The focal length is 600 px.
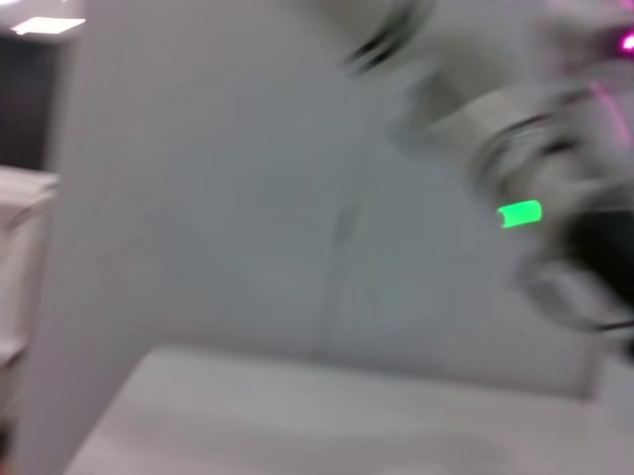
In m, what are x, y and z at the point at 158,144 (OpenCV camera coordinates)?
(-0.196, -0.112, 0.715)

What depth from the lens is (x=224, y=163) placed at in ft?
2.354

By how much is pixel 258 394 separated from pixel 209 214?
247 mm

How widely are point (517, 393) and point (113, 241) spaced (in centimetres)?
51.7

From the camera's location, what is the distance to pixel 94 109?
713 mm

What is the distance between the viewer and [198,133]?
71.3 cm

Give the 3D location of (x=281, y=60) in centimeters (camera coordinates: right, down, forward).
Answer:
(-4.9, -20.8, 69.9)

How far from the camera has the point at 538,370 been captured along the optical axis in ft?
2.493

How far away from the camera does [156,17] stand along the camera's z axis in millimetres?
696

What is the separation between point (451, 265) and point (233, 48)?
0.367 metres

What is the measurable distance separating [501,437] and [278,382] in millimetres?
223

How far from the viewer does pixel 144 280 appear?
2.410 feet

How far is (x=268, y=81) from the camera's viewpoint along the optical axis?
70.3 cm

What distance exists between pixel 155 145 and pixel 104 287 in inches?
7.23

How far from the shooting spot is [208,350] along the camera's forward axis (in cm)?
72.3

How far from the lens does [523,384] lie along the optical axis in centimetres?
75.5

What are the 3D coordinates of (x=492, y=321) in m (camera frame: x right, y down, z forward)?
(0.211, 0.102, 0.751)

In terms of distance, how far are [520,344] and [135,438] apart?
487mm
